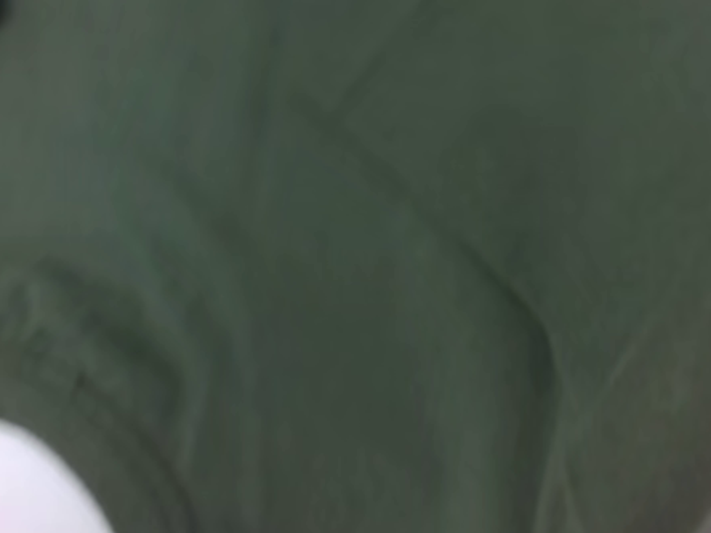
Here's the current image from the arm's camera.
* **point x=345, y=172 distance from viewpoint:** 272 mm.
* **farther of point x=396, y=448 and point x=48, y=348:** Point x=48, y=348.
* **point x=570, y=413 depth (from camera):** 232 mm.
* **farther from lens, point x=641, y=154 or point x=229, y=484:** Point x=229, y=484.
